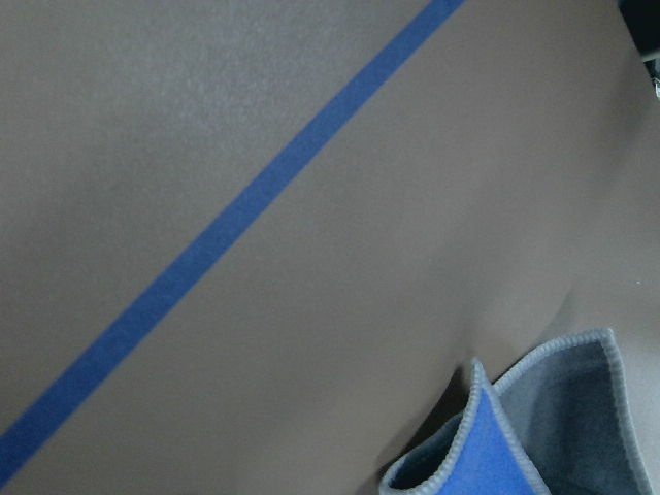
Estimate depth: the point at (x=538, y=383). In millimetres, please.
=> The camera is 234 mm from the point at (x=538, y=383).
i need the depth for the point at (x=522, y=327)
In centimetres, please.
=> 23.5 cm from the camera.
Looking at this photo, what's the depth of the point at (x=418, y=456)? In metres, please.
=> Estimated at 0.194 m.
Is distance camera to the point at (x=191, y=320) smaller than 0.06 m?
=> no
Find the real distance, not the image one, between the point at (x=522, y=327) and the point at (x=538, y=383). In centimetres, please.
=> Just about 2.8 cm.
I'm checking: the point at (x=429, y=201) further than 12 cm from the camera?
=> yes
